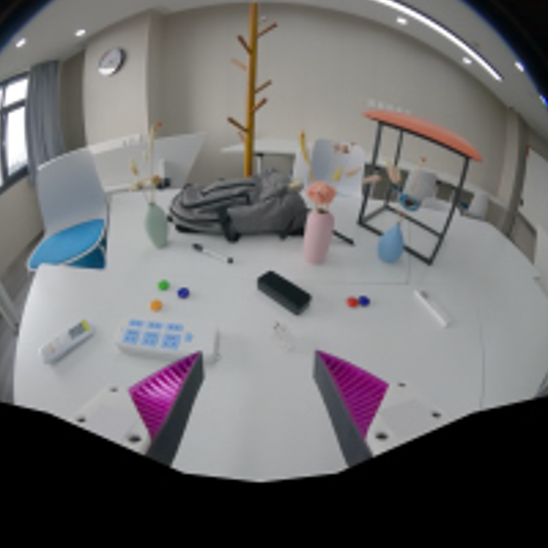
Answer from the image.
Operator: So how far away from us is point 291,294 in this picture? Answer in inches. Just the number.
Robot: 21.6
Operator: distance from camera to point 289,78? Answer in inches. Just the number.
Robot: 76.1
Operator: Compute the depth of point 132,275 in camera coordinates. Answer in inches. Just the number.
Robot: 23.5
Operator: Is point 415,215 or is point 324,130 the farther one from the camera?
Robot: point 324,130
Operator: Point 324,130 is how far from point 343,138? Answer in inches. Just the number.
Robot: 9.8
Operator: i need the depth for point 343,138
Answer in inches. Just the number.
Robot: 94.0
